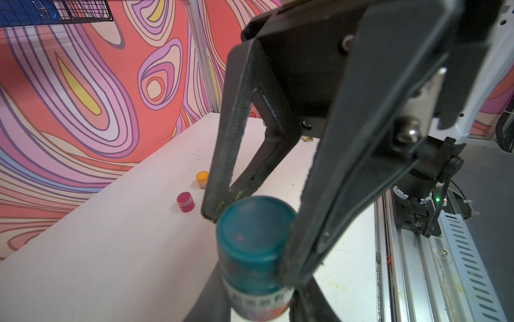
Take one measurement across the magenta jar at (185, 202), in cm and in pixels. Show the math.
True span: about 4.5 cm
Edge pixels: (181, 193), (190, 211)
Span in pixels = sqrt((190 - 181)^2 + (211 - 193)^2) = 20 px
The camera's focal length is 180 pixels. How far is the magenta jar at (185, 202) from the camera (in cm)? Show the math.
Depth = focal length * true span / span in pixels = 180 * 4.5 / 20 = 40.5 cm
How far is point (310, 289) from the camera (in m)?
0.069
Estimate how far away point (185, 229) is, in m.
0.398
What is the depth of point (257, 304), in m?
0.065
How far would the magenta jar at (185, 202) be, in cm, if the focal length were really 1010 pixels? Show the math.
Depth = focal length * true span / span in pixels = 1010 * 4.5 / 20 = 227.2 cm
